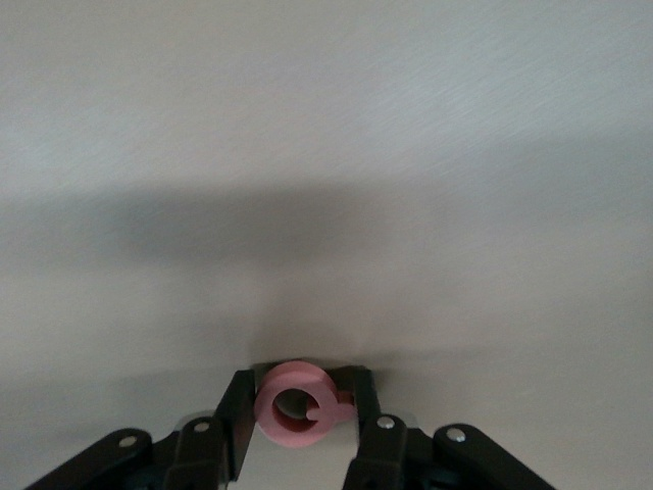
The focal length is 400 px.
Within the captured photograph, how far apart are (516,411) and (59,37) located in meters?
0.23

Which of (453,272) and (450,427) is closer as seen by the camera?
(450,427)

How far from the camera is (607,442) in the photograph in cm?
16.1

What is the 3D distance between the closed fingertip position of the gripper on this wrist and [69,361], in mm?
99

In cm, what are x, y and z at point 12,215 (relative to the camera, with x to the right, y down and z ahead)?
(-12.4, -1.2, 15.3)

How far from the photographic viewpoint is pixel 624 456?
162 millimetres

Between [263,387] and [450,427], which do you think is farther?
[263,387]

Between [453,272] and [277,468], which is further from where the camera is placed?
[277,468]

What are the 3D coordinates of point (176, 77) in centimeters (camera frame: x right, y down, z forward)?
(-5.5, -6.1, 14.1)

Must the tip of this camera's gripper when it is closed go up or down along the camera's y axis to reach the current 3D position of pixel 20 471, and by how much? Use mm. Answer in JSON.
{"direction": "down", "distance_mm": 41}

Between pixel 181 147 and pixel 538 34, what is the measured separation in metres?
0.13

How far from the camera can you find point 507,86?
136mm

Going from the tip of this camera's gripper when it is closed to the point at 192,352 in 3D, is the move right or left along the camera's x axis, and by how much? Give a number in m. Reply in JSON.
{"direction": "left", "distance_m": 0.045}

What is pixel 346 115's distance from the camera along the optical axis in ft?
0.46

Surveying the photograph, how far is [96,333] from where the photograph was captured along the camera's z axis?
162 mm

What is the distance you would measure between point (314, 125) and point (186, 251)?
0.07 meters

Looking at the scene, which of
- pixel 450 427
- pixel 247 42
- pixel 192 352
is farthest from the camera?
pixel 192 352

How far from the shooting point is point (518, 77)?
13.6cm

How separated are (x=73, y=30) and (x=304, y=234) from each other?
10.9cm

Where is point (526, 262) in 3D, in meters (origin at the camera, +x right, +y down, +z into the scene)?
(0.075, 0.006, 0.148)

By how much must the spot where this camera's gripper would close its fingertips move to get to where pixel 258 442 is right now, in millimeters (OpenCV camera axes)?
(-19, 24, 5)

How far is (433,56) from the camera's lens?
136 mm

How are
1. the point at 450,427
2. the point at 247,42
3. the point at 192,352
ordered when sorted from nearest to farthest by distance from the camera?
the point at 450,427 < the point at 247,42 < the point at 192,352

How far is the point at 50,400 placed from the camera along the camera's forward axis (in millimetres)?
169

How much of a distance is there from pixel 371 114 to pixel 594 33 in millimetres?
79

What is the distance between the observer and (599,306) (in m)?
0.15

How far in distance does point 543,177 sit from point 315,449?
0.465 feet
